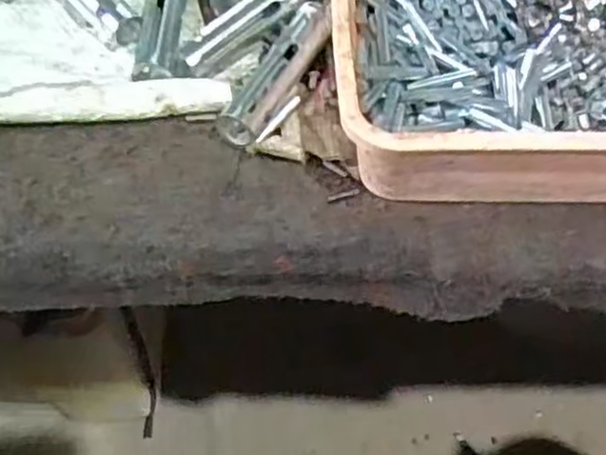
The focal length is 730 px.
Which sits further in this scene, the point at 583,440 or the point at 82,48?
the point at 583,440

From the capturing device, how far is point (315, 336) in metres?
0.835

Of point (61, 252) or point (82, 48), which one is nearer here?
point (61, 252)

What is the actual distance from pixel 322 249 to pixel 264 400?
577mm

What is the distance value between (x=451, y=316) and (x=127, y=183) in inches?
5.60

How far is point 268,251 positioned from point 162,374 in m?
0.597

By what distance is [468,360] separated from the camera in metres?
0.860

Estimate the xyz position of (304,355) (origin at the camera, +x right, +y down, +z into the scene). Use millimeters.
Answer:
(2, 147, 831)

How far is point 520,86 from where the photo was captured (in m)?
0.297

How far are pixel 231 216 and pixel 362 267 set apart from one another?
5.5cm

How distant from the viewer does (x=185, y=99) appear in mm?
311

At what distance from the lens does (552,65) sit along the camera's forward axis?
0.307m

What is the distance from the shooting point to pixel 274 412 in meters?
0.814

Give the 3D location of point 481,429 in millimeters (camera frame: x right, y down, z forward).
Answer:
(206, 232, 825)

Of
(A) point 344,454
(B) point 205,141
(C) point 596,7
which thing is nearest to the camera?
(B) point 205,141

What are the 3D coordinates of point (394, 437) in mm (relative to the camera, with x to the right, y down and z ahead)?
(103, 236, 809)

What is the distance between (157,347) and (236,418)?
0.122 meters

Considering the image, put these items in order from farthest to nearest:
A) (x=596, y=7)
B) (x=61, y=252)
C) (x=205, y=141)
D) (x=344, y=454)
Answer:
(x=344, y=454)
(x=596, y=7)
(x=205, y=141)
(x=61, y=252)

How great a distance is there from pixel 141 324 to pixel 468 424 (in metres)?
0.392

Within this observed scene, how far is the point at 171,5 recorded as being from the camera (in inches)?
13.01

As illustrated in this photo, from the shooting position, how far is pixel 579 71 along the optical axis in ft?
1.018

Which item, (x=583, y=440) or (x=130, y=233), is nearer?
(x=130, y=233)

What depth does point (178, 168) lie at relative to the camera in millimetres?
295
